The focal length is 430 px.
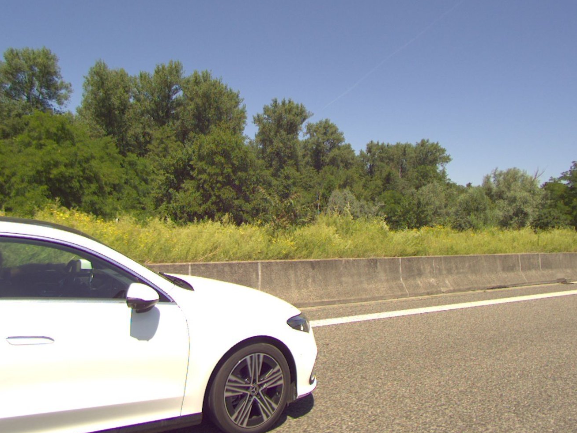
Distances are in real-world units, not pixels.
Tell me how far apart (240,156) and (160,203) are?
7.31 meters

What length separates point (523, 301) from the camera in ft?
29.9

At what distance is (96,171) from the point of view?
35.5m

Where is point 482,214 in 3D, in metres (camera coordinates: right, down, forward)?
(23.29, -0.18, 55.67)

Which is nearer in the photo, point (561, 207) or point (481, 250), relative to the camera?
point (481, 250)

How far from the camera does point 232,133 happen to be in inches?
1355

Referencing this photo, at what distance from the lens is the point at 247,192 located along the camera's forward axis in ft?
123

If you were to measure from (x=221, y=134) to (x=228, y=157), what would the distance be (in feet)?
11.9

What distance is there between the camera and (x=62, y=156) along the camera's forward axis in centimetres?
3086

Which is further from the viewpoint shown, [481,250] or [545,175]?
[545,175]

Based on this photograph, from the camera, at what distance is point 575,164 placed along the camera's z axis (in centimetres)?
7682

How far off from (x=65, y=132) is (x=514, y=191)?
78.1 meters

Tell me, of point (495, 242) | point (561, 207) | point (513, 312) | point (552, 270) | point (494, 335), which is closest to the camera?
point (494, 335)

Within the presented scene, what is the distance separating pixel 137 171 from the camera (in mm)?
47357

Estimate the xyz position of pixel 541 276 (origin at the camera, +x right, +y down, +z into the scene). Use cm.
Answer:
(723, 168, 1337)

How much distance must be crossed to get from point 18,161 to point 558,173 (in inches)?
3374

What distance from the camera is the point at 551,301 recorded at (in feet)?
30.7

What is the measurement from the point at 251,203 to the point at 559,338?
30.6m

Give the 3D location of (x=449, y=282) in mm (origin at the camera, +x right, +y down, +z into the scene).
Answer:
(3764, 1500, 10790)

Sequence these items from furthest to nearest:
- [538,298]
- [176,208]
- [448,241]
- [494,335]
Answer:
[176,208] → [448,241] → [538,298] → [494,335]

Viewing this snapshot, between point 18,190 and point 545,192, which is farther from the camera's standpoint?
point 545,192

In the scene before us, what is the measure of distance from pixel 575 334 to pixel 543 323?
1.98 ft

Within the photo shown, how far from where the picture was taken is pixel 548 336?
6281 millimetres
